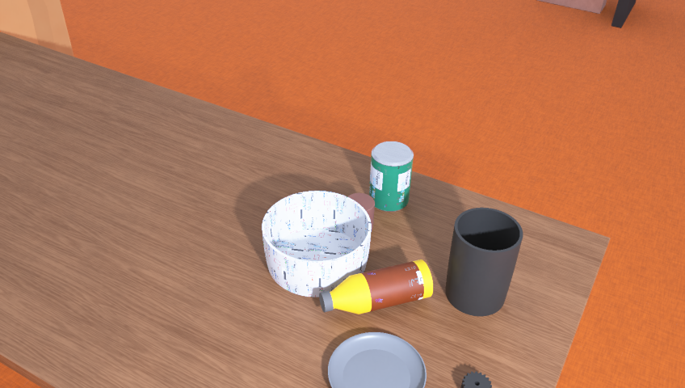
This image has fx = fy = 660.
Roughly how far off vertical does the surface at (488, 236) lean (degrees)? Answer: 0
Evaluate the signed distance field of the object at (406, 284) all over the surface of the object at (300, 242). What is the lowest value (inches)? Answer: 0.2
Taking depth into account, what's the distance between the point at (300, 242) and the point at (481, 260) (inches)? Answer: 13.1
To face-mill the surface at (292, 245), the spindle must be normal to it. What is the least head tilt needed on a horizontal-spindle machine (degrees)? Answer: 90
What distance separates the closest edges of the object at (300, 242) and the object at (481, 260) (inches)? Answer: 5.0
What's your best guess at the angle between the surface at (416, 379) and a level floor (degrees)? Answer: 22
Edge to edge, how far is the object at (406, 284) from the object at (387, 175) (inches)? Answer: 6.5
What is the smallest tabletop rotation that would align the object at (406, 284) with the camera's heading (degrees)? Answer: 71
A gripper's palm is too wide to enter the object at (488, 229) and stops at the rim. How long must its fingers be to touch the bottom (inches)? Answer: 5.2
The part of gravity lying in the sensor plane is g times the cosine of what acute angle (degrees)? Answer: 38
